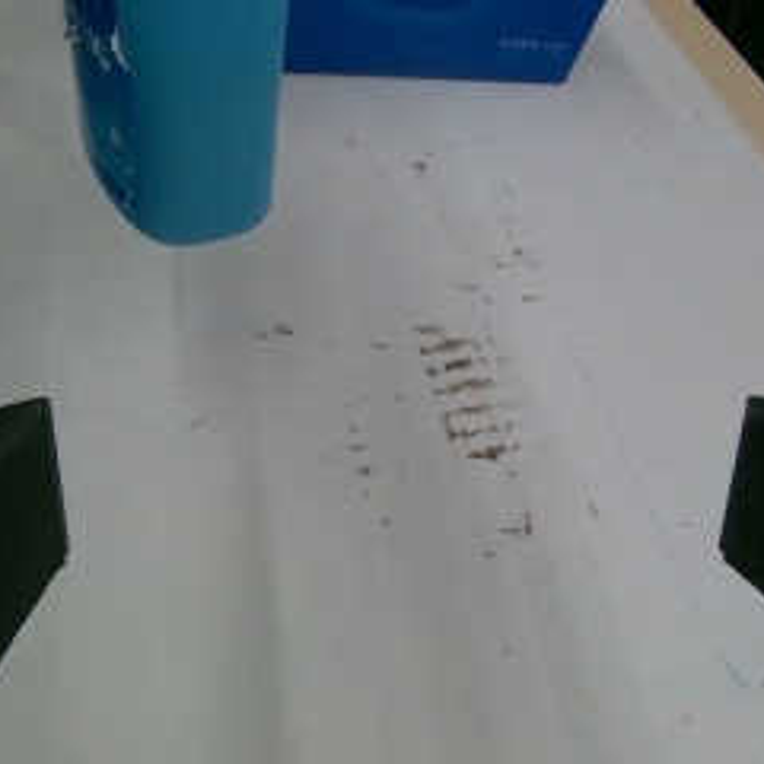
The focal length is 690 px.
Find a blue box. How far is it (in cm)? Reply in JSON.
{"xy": [510, 39], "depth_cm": 42.4}
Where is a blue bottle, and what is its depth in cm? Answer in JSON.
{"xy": [179, 58], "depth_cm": 15.7}
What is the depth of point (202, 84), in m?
0.164
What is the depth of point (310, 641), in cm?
23.5
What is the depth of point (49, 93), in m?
0.373
